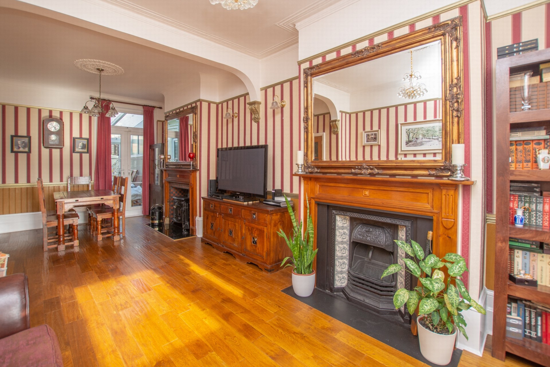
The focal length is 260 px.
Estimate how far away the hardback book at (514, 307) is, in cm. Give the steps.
Opposite edges: (514, 299), (514, 316)
Actual span ≈ 11.4 cm
Span in pixels = 316 - 299 = 17 px
Distance = focal length × actual span / span in pixels = 260 × 11.4 / 17 = 174.4 cm
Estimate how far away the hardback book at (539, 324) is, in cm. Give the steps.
Opposite edges: (539, 307), (538, 341)
Actual span ≈ 22.0 cm
Span in pixels = √((539 - 538)² + (341 - 307)²) = 34 px
Distance = focal length × actual span / span in pixels = 260 × 22.0 / 34 = 168.2 cm
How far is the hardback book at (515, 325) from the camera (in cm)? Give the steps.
Opposite edges: (514, 316), (514, 338)
Actual span ≈ 14.8 cm
Span in pixels = 338 - 316 = 22 px
Distance = focal length × actual span / span in pixels = 260 × 14.8 / 22 = 174.9 cm
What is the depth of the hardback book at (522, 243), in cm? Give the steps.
Opposite edges: (509, 241), (539, 245)
Actual span ≈ 20.0 cm
Span in pixels = √((539 - 509)² + (245 - 241)²) = 30 px
Distance = focal length × actual span / span in pixels = 260 × 20.0 / 30 = 173.3 cm
